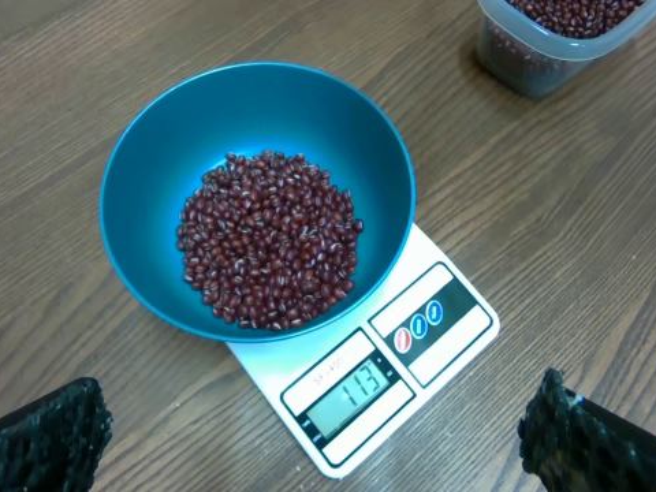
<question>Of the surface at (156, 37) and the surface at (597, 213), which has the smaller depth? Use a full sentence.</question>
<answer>In this photo, of the surface at (156, 37) and the surface at (597, 213), the one closer to the camera is the surface at (597, 213).</answer>
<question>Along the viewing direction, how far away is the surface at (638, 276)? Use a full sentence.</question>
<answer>Looking through the camera, the surface at (638, 276) is about 32.6 centimetres away.</answer>
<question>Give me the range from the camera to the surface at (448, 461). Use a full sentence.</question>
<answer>From the lens, the surface at (448, 461) is about 27.7 centimetres away.</answer>
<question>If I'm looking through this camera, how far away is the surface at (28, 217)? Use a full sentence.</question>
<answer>Looking through the camera, the surface at (28, 217) is about 33.9 centimetres away.</answer>
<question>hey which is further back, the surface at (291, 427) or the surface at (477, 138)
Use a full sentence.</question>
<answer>Comparing the surface at (477, 138) and the surface at (291, 427), the more distant object is the surface at (477, 138).</answer>
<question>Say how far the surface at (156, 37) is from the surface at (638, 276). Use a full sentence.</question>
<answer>Measured point to point, the surface at (156, 37) and the surface at (638, 276) are 45.5 centimetres apart.</answer>
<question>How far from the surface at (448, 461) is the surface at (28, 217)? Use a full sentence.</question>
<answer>The real-world distance between the surface at (28, 217) and the surface at (448, 461) is approximately 35.1 centimetres.</answer>
